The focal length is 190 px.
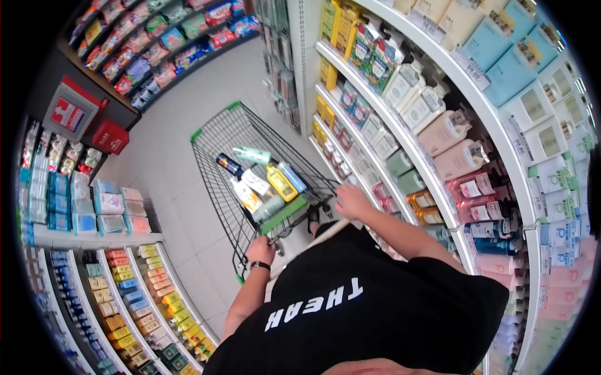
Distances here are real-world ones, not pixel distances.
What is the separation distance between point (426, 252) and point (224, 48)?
2811 millimetres

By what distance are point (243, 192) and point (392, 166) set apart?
81.8 cm

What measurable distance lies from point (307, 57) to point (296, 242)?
1251 mm

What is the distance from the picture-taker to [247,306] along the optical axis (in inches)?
15.98

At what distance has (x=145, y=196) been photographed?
1.65 metres

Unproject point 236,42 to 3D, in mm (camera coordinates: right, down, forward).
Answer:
(-942, -1933, 1775)

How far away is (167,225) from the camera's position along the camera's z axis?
5.176ft

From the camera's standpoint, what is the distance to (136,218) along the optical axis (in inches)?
47.32

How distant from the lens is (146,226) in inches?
50.54

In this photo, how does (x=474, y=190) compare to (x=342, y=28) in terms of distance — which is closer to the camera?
(x=474, y=190)

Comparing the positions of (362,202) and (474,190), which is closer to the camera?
(474,190)

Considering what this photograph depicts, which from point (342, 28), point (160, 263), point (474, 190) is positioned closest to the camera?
point (474, 190)

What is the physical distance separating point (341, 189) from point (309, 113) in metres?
0.77

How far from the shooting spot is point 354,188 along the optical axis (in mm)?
641

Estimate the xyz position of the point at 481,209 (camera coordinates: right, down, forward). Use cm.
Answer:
(48.6, 5.0, 37.7)

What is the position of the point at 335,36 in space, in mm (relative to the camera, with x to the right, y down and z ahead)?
(93, -564, 522)

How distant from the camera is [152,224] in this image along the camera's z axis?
1372mm

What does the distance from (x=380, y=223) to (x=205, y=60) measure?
2.63m

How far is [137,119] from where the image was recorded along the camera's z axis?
1.65 metres

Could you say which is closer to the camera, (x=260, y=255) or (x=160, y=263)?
(x=260, y=255)

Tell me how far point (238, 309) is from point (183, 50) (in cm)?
278.7

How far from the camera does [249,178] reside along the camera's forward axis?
3.647 feet

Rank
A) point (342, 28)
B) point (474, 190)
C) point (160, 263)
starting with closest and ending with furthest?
1. point (474, 190)
2. point (342, 28)
3. point (160, 263)
